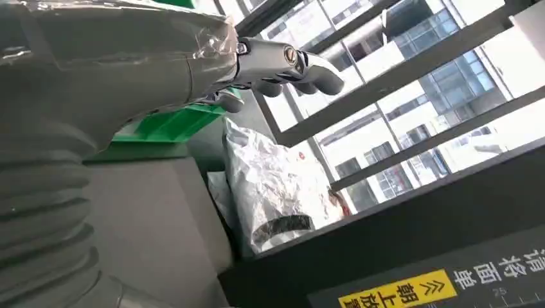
<question>How far from the camera would you say point <522, 237> is in centimetres? Roughly is fine. Reply in plain English.</question>
<answer>Somewhere near 20 centimetres.</answer>
<question>Which is the far one, point <109, 270> or point <297, 290>? Reply in plain English.</question>
<answer>It would be point <297, 290>.</answer>
<question>I'd like the distance from the camera to point <466, 293>. In centimetres, please. Roughly is fine. Reply in plain English.</question>
<answer>It's roughly 22 centimetres from the lens.</answer>
<question>I need the actual distance from point <419, 270> to point <297, 290>, not the on-screen one. In centimetres, please. Roughly is fine. Reply in plain English.</question>
<answer>Best guess: 11 centimetres.</answer>
<question>What depth does the camera see point <476, 221> at in centimetres? Roughly is fine. Reply in plain English.</question>
<answer>21 centimetres or so.</answer>
<question>Estimate the camera's range to point <419, 270>. In centimetres, please. Roughly is fine. Reply in plain English.</question>
<answer>Approximately 23 centimetres.</answer>
<question>Measure how far point <522, 237> and point <476, 221> are from each other. In centimetres, please. Roughly is fine. Reply in plain English.</question>
<answer>It comes to 3 centimetres.</answer>
<question>how far apart point <466, 293> and point <109, 270>
In centimetres, please. Roughly is fine. Reply in plain English.</question>
<answer>Around 28 centimetres.</answer>
